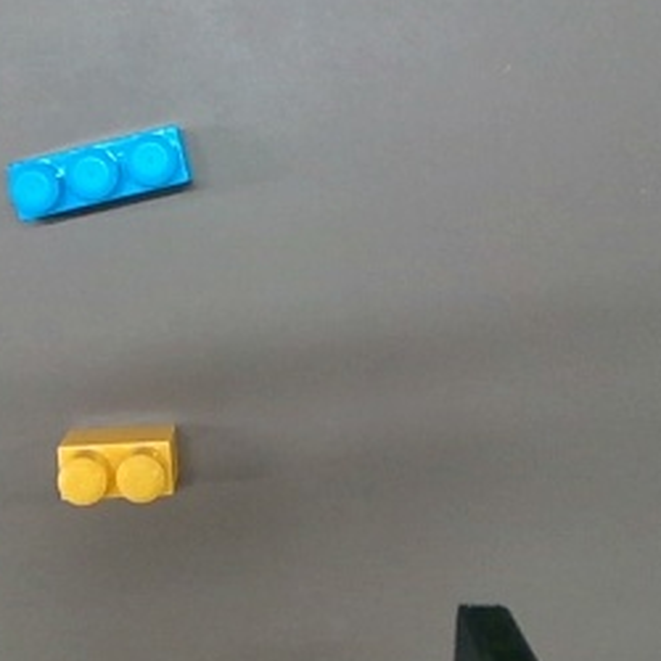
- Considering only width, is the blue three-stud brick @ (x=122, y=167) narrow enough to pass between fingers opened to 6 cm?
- Yes
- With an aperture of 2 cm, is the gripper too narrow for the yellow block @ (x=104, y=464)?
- Yes
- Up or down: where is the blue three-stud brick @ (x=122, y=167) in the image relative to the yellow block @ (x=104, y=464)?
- Up
